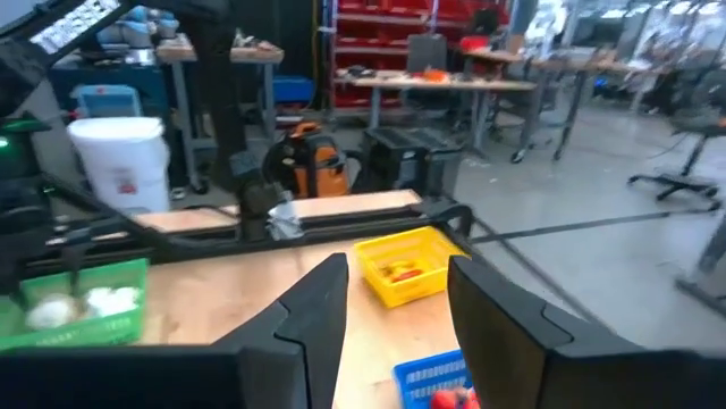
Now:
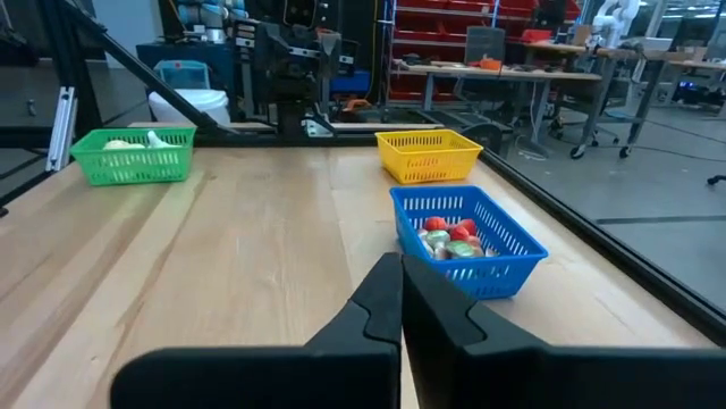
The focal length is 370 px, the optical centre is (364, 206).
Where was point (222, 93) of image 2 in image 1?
[156, 121]
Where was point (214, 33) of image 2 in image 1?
[142, 53]
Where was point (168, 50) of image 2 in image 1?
[87, 73]
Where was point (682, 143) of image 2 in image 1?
[604, 141]
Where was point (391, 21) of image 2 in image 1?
[332, 28]
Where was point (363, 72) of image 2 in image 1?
[306, 81]
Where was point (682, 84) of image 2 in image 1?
[598, 82]
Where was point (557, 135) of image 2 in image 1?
[497, 138]
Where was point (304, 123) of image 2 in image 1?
[269, 227]
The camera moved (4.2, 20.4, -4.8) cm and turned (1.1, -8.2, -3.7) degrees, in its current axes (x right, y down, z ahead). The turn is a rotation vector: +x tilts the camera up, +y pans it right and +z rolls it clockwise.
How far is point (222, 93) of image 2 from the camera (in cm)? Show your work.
In image 1: (156, 121)
Lens distortion: small
Corrected for the turn = (156, 121) rotated by (-1.1, 8.2, 3.7) degrees = (227, 123)
Disparity in y = 123 - 93 = 30 px
Pixels from centre = 123 - 206 = -83 px
Depth = (focal length * move down - pixels from centre * move ahead) / disparity = (370 * 20.4 - (-83) * (-4.8)) / 30 = (7548 - 398.4) / 30 = 7149.6 / 30 = 238.3 cm
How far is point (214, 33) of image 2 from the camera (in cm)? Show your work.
In image 1: (142, 53)
Lens distortion: small
Corrected for the turn = (142, 53) rotated by (-1.1, 8.2, 3.7) degrees = (219, 60)
Disparity in y = 60 - 33 = 27 px
Pixels from centre = 60 - 206 = -146 px
Depth = (focal length * move down - pixels from centre * move ahead) / disparity = (370 * 20.4 - (-146) * (-4.8)) / 27 = (7548 - 700.8) / 27 = 6847.2 / 27 = 253.6 cm
